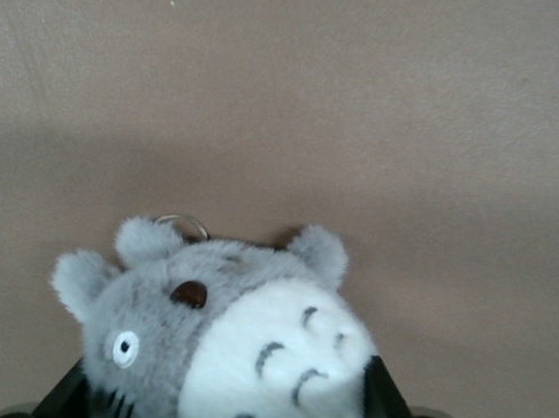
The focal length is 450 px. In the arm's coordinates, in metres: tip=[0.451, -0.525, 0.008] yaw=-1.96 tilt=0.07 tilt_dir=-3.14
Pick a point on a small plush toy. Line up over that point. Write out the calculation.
Small plush toy: at (227, 353)
Going straight down, the gripper lands at: (233, 364)
Gap right in the image ≈ 0.001 m
Gap up in the image ≈ 0.034 m
Image right, in the arm's axes = (cos(yaw), sin(yaw)) = (cos(-1.96), sin(-1.96)) = (-0.379, -0.925)
Image up, in the arm's axes = (-sin(yaw), cos(yaw)) = (0.925, -0.379)
Move = gap right · image right + gap up · image up = 0.001 · (-0.379, -0.925) + 0.034 · (0.925, -0.379) = (0.031, -0.014) m
Target = tip + move = (0.451, -0.525) + (0.031, -0.014) = (0.482, -0.539) m
Length of the move = √(0.031² + (-0.014)²) = 0.034 m
Lined up before the move (within 0.02 m)? 0.034 ≥ 0.02, so no
